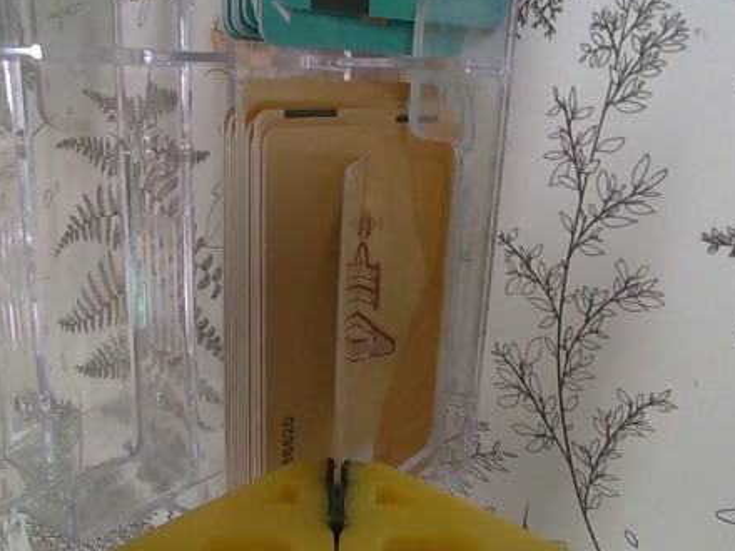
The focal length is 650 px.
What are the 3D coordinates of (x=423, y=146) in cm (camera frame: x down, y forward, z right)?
(-2.6, 13.3, 1.1)

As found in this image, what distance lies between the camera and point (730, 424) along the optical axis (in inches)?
5.17

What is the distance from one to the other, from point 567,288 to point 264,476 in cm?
8.4

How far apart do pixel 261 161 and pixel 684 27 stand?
0.264 feet

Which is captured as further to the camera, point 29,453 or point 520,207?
point 29,453

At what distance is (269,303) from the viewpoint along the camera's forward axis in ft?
0.371

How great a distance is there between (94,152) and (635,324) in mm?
180

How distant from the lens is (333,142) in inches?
4.54

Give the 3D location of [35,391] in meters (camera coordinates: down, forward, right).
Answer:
(0.052, 0.279, -0.147)

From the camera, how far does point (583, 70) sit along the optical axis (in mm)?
131

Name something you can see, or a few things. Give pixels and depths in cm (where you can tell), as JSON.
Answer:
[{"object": "clear tray", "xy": [0, 272]}, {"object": "orange-tan credit card", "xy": [358, 291], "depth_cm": 12.3}]

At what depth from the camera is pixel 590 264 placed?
139mm

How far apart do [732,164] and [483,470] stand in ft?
0.291

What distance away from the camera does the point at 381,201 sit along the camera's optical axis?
125 mm

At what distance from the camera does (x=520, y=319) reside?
0.492 ft

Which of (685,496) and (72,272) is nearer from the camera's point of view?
(685,496)

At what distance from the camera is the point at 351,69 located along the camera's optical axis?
0.433 ft

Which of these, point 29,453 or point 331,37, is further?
point 29,453
